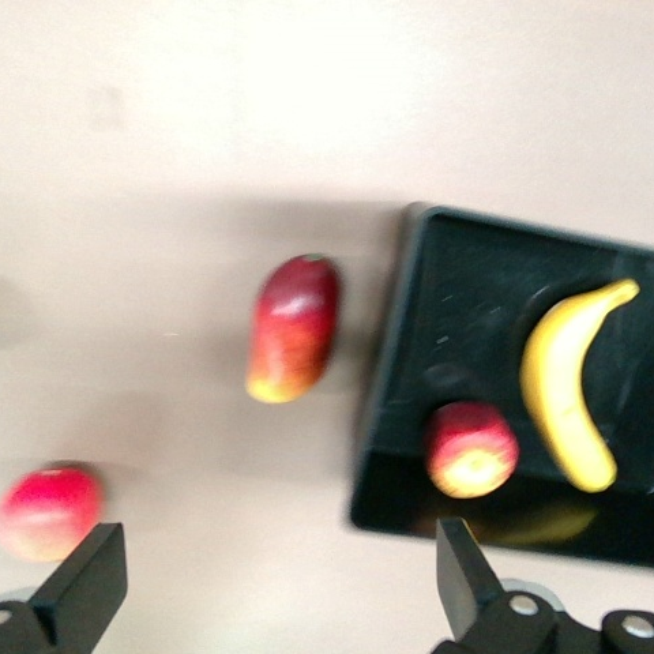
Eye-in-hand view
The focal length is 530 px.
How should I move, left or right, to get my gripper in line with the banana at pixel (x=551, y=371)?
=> right
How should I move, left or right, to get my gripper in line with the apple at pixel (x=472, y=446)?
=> right
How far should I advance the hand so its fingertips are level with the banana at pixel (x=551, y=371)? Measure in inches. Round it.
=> 10 inches
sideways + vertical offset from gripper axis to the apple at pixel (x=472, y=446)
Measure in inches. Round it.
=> right 5 inches, down 2 inches
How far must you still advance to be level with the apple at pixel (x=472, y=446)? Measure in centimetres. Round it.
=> 24 centimetres
